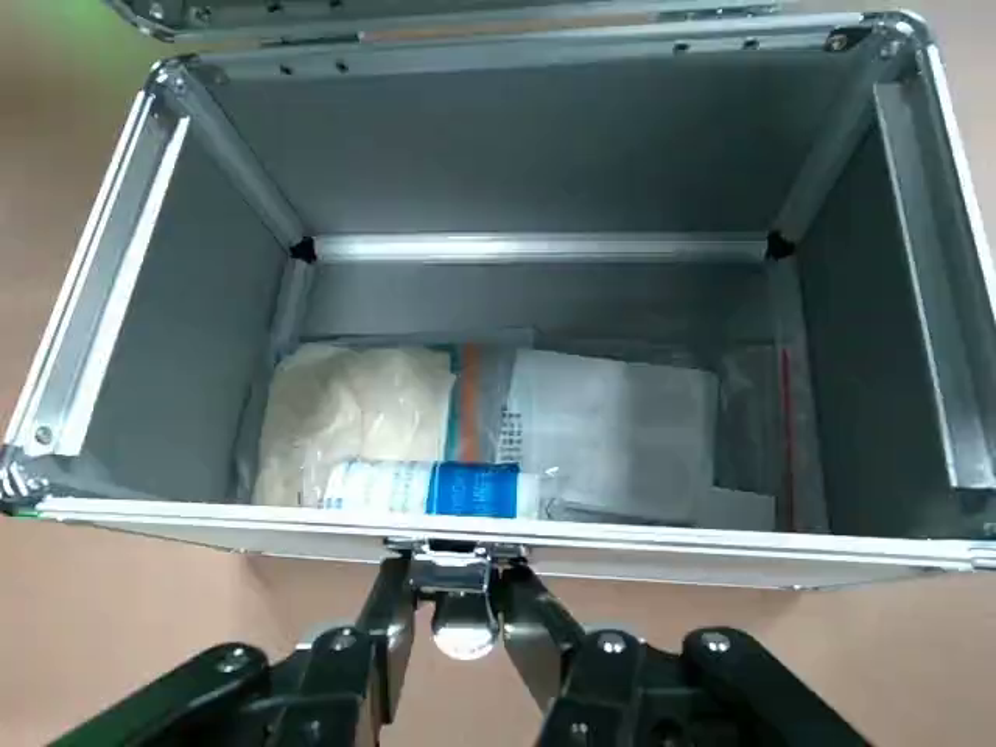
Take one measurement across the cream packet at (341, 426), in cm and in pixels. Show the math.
Actual size ≈ 8.0 cm
Edge pixels: (264, 424), (446, 430)
Size in pixels = √((446 − 264)² + (430 − 424)²) = 182 px
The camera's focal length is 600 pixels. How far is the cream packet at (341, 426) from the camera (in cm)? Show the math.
Depth = focal length × actual size / size in pixels = 600 × 8.0 / 182 = 26.4 cm
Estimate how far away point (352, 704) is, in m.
0.084
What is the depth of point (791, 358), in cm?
26.0
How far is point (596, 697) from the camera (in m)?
0.087
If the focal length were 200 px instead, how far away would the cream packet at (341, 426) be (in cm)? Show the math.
Depth = focal length × actual size / size in pixels = 200 × 8.0 / 182 = 8.8 cm
